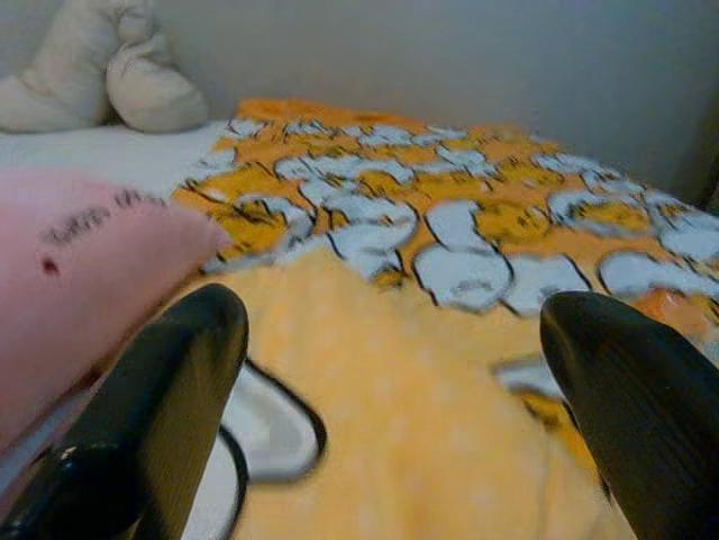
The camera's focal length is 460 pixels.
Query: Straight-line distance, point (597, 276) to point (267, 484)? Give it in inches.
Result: 16.6
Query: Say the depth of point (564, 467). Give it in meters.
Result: 0.210
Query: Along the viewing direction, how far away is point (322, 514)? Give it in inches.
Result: 8.1
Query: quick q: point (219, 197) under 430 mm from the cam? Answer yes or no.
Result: no
